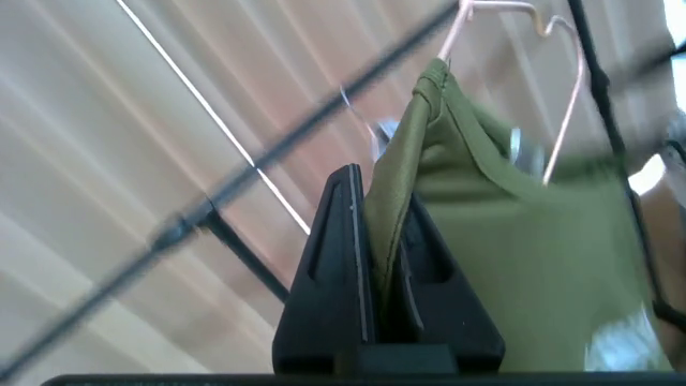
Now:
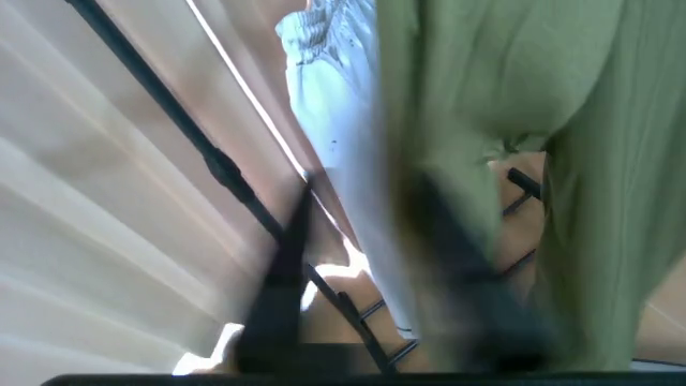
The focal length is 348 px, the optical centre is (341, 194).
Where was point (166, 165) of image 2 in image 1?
[264, 327]
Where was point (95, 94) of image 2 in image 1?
[214, 279]
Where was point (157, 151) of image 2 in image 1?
[257, 316]
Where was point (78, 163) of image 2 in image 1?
[197, 336]
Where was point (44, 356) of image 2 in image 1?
out of view
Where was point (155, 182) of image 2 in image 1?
[255, 344]
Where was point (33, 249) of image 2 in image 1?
out of view
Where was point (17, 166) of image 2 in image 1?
[154, 345]
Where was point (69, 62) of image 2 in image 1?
[198, 259]
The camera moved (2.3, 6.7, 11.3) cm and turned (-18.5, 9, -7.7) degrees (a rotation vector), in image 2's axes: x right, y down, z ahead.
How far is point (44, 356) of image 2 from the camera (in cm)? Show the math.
Match in image 1: out of view, so can't triangulate
Estimated depth ≈ 79.3 cm
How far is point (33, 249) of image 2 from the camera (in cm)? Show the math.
Match in image 1: out of view, so can't triangulate
Estimated depth ≈ 64.4 cm
